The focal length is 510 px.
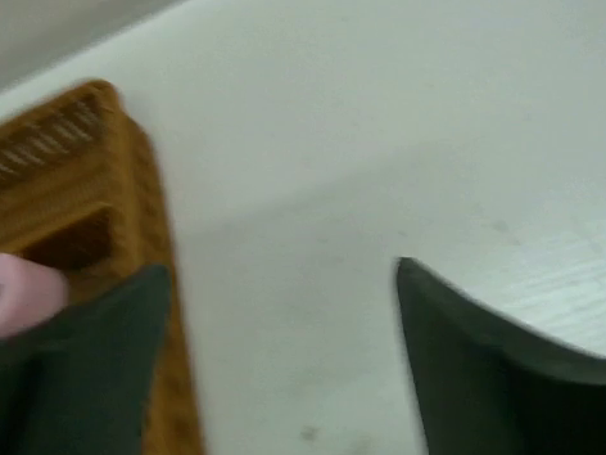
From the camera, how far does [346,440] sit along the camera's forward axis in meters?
0.30

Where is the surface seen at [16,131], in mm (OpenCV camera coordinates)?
(-246, -82, 424)

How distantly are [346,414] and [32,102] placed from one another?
18.07 inches

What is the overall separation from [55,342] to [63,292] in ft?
0.79

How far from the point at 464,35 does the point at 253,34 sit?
0.19 metres

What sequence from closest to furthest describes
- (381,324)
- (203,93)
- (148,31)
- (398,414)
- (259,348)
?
(398,414)
(381,324)
(259,348)
(203,93)
(148,31)

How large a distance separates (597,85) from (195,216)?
0.30m

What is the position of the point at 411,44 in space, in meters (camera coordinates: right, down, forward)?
(0.085, -0.144, 0.391)

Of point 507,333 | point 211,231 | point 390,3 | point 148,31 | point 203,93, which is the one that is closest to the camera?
point 507,333

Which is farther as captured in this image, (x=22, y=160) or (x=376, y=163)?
(x=22, y=160)

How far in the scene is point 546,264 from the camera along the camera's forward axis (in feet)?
0.98

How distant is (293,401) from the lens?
0.32 metres

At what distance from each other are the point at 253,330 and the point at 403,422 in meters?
0.11

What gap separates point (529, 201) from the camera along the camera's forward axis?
31.5 cm

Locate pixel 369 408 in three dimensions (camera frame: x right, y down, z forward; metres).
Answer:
(0.039, 0.106, 0.301)

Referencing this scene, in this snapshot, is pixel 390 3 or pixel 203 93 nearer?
pixel 390 3

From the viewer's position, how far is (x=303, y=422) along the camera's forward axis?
0.31 m

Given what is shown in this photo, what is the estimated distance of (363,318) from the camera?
0.32 m

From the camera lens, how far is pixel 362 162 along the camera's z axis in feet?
1.20

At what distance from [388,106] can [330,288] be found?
14.4 centimetres

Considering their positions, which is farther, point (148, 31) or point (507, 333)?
point (148, 31)

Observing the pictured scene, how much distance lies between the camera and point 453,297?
0.11 m

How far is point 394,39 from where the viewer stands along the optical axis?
0.40 meters
